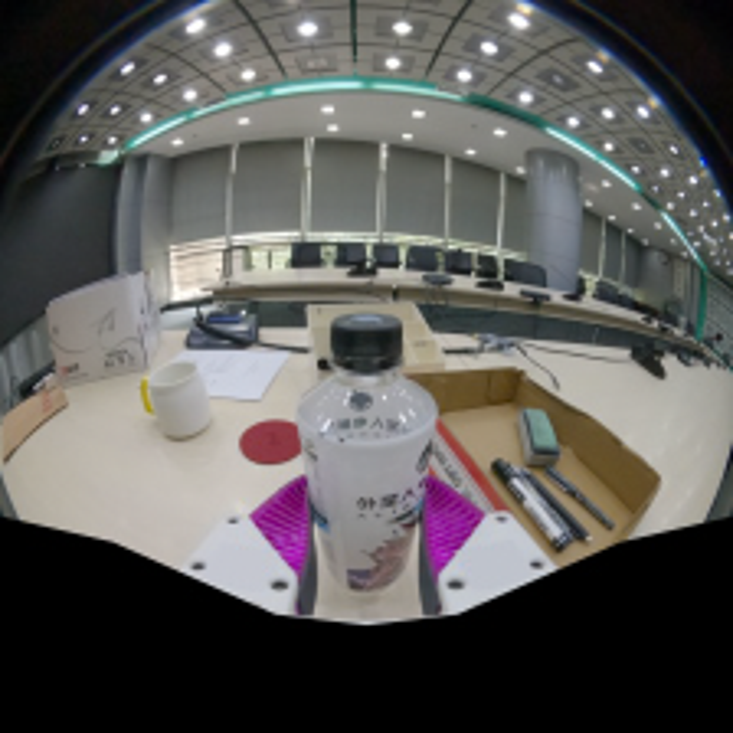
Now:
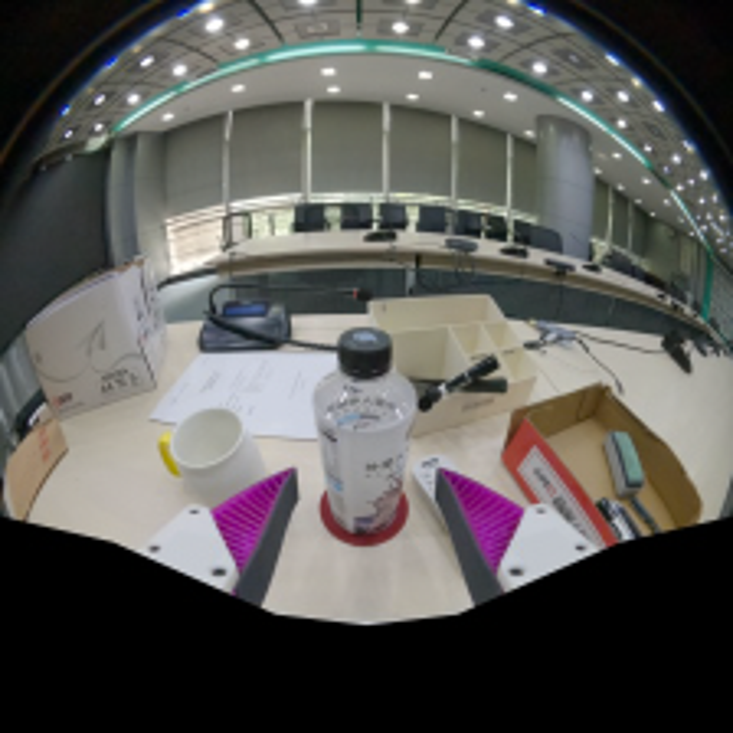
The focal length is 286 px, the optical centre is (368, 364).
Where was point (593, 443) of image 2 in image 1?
[506, 421]
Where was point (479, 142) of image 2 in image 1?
[472, 181]
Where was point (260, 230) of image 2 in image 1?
[258, 265]
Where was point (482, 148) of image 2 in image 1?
[474, 188]
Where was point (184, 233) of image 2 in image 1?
[186, 262]
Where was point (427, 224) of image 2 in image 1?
[416, 263]
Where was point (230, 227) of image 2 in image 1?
[230, 260]
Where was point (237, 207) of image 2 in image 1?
[237, 241]
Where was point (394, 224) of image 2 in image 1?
[387, 263]
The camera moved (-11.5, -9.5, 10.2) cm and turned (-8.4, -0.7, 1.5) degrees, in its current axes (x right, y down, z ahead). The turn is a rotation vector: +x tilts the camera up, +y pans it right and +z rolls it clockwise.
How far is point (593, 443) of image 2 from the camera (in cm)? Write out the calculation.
Same point in image 1: (506, 421)
Lens distortion: too large to triangulate
Depth by eye: about 31.4 cm
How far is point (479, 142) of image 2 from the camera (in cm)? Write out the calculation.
Same point in image 1: (472, 181)
Lens distortion: too large to triangulate
Depth by eye: about 387.2 cm
